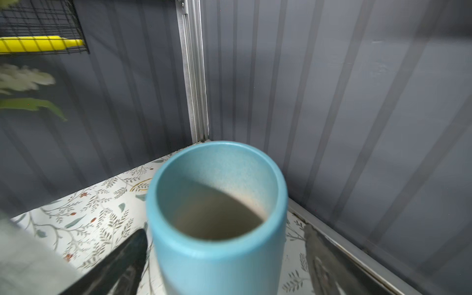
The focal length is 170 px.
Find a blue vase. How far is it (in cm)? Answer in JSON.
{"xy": [205, 265], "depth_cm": 5.9}
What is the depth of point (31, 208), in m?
0.38
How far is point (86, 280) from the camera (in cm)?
6.0
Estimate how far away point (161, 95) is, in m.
0.47
